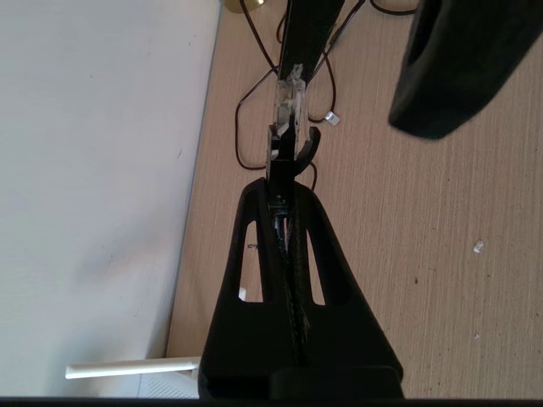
1. Along the viewing direction, how far away is pixel 126,382? Use mm.
The camera is 484 mm from pixel 126,382.
2. Is pixel 47,377 at a shallower depth than pixel 133,40?
yes
3. What's the extra depth of pixel 128,77 beyond pixel 72,256? Use mm.
Estimated 65 mm.
4. Tell me if pixel 137,254 is nearer to the camera than 200 mm.
no
